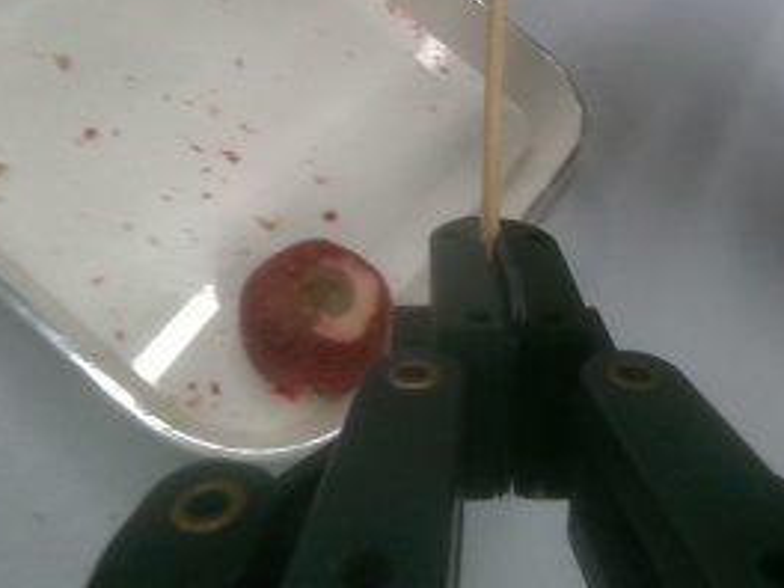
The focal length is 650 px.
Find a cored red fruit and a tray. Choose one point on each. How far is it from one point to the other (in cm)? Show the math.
Cored red fruit: at (316, 292), depth: about 12.4 cm
Tray: at (144, 69), depth: about 15.9 cm
Difference across the image: about 7.1 cm
Depth difference = 15.9 - 12.4 = 3.5 cm
Straight-line distance = sqrt(difference across the image^2 + depth difference^2) = sqrt(7.1^2 + 3.5^2) = 7.9 cm
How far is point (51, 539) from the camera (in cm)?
10.6
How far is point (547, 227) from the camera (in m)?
0.187
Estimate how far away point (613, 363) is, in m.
0.071
